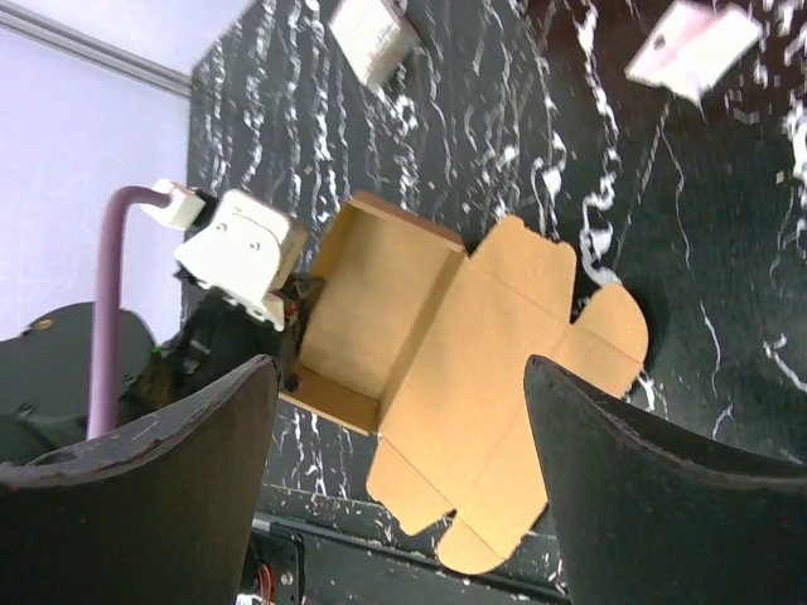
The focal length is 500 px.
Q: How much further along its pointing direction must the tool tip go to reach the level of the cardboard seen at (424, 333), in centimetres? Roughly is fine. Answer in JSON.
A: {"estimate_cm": 17}
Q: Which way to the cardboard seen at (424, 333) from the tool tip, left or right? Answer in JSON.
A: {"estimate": "right"}
